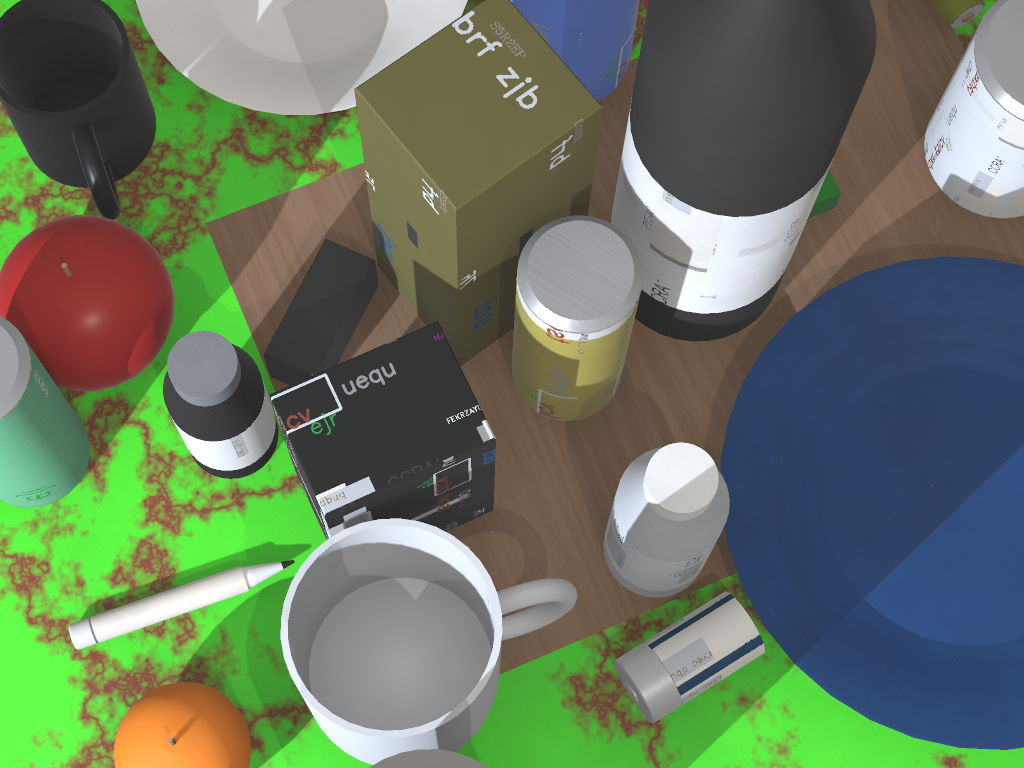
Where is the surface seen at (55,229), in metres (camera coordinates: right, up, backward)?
(-0.209, 0.071, -0.865)

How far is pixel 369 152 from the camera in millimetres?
799

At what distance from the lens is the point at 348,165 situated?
953 mm

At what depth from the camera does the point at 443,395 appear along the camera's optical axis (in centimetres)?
78.9

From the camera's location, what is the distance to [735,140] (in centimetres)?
71.3

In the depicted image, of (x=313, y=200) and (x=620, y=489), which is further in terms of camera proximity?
(x=313, y=200)

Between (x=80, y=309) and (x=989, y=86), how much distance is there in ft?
1.38

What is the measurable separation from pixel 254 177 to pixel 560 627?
273mm

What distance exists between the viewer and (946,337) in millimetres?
920

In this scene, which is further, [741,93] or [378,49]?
[378,49]

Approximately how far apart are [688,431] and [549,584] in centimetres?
14.7

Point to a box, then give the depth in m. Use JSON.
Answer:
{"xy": [391, 437], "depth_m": 0.783}

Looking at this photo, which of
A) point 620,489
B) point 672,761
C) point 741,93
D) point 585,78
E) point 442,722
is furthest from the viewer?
point 585,78

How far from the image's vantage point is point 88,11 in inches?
35.52

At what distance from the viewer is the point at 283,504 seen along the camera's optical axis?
0.90 meters

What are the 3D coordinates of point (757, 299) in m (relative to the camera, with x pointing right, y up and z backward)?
(0.116, 0.040, -0.893)

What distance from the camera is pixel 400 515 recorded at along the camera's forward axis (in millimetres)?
827

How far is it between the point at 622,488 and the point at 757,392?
118 mm
